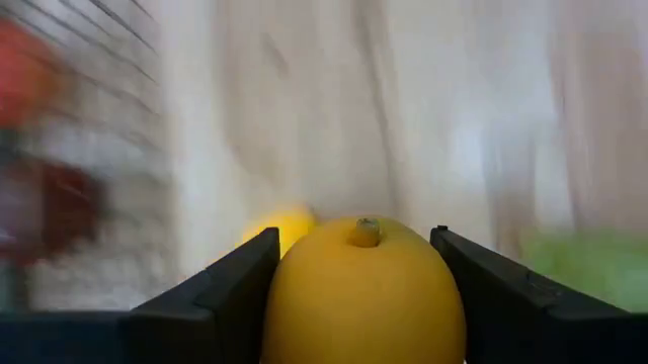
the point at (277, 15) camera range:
242 mm
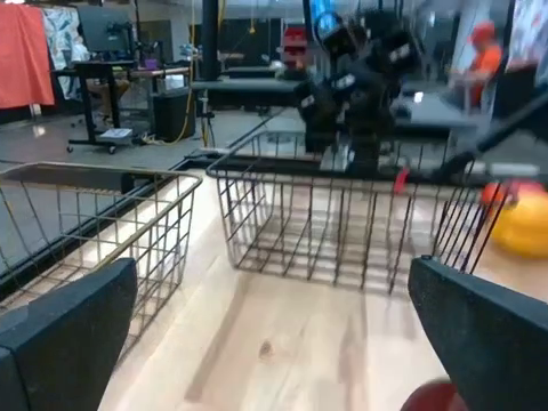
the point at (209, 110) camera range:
1173 mm
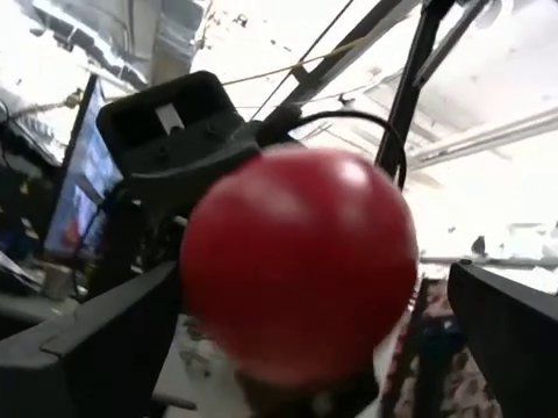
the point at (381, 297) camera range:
95 mm
